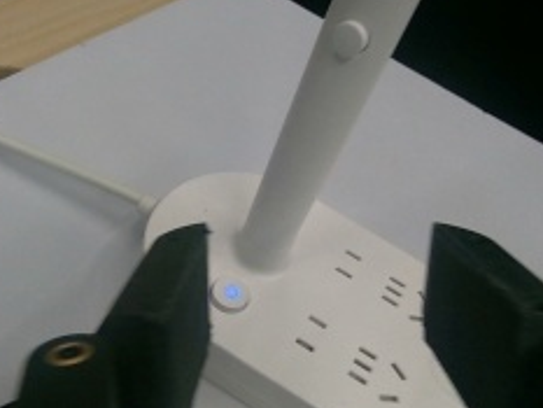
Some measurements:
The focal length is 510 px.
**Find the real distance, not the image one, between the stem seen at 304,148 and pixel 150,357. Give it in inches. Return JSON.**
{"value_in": 4.4}

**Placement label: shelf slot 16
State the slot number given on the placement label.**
Slot 16

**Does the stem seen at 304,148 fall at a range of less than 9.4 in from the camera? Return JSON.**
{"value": true}

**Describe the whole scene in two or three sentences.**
A white device with an upright post and a base full of power sockets sits on a pale surface, with a white cable running off to the left. A round button on the base glows blue, and another button sits higher on the post. Two dark gripper fingers reach in from the lower left and right, and a patch of light wood shows in the upper left corner.

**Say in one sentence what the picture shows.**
A gripper's two dark fingers are held over a white power strip that has a post rising from its base.

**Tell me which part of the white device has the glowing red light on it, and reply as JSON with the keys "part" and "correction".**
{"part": "the round button on the base", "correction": "the light is blue, not red"}

